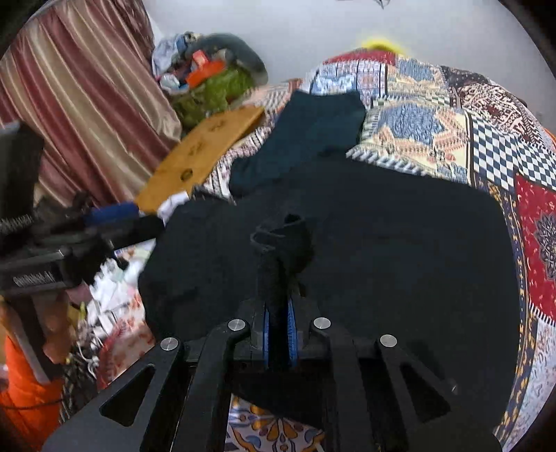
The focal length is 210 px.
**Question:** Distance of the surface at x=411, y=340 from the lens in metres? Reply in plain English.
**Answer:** 0.091 meters from the camera.

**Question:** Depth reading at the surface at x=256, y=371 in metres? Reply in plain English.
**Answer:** 0.065 meters or so.

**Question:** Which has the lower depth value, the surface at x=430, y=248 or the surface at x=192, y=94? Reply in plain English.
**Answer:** The surface at x=430, y=248 is closer to the camera.

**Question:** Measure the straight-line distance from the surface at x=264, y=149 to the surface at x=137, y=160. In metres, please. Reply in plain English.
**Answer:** Around 1.339 meters.

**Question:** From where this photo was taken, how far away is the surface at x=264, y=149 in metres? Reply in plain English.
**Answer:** Depth: 0.416 meters.

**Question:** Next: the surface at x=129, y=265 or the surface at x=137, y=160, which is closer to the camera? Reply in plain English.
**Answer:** the surface at x=129, y=265

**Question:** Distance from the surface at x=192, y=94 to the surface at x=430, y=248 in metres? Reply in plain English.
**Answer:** Around 1.622 meters, point to point.

